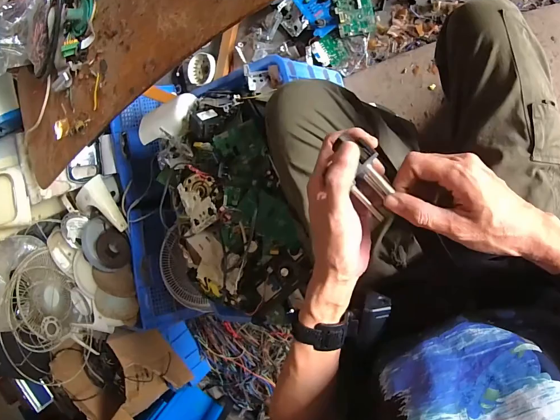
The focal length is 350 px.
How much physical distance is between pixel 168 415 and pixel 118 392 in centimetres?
32.3

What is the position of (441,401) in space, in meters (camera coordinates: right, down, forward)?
(0.122, 0.159, 0.228)

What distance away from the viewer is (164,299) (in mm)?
1231

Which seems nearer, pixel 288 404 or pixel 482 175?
pixel 482 175

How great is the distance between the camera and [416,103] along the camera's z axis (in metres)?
0.86

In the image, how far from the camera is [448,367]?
26.3cm

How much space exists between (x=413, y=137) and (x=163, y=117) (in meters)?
0.59

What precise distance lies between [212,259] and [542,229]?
586mm

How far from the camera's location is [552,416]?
0.16m

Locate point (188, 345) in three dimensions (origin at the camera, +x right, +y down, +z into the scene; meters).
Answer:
(-0.495, 0.693, 1.657)

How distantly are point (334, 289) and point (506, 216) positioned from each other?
0.537ft

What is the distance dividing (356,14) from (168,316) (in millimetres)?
1280

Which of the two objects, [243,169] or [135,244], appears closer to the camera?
[243,169]

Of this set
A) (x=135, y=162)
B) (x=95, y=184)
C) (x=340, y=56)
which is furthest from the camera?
(x=135, y=162)

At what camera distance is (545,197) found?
30.6 centimetres

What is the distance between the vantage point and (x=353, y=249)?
29.2cm

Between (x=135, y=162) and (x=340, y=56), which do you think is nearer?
(x=340, y=56)

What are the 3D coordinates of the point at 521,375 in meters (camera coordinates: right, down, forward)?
(0.197, 0.148, 0.218)

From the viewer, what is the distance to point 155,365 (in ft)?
4.57

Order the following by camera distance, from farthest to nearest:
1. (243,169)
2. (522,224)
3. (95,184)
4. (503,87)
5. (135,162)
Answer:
(135,162), (95,184), (243,169), (503,87), (522,224)

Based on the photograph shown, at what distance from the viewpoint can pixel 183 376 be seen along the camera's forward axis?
1.40 meters

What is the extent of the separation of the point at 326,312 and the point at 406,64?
2.548 ft

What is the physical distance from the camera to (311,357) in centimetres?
34.2
